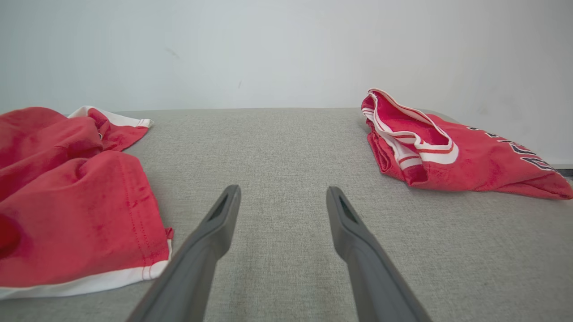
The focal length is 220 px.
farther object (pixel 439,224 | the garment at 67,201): pixel 439,224
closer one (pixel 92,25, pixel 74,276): pixel 74,276
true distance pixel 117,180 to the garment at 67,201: 0.034m
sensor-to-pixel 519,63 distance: 0.539m
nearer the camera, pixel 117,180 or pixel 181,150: pixel 117,180
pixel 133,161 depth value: 0.191m
